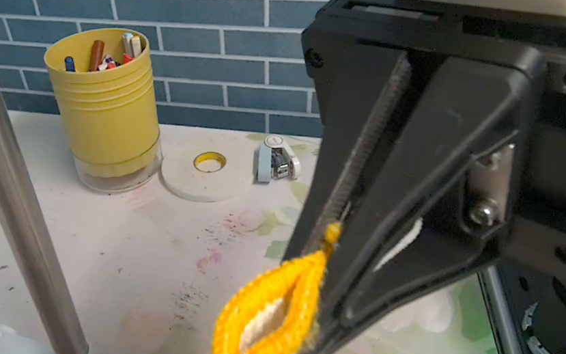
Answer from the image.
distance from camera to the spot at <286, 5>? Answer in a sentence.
The spot at <286, 5> sits 59 cm from the camera.
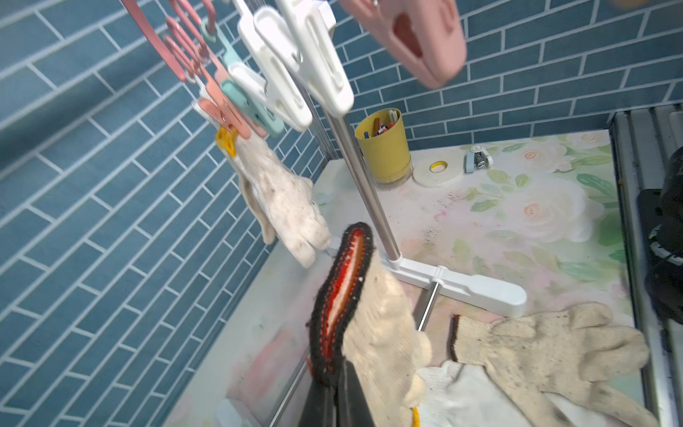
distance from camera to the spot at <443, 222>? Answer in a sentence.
The spot at <443, 222> sits 50 cm from the camera.
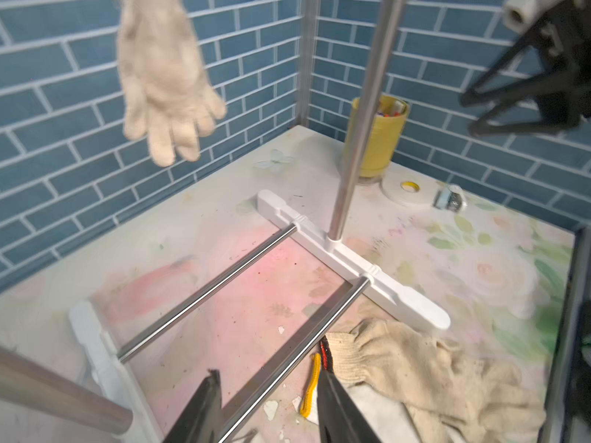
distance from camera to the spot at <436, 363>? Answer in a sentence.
The spot at <436, 363> sits 32 cm from the camera.
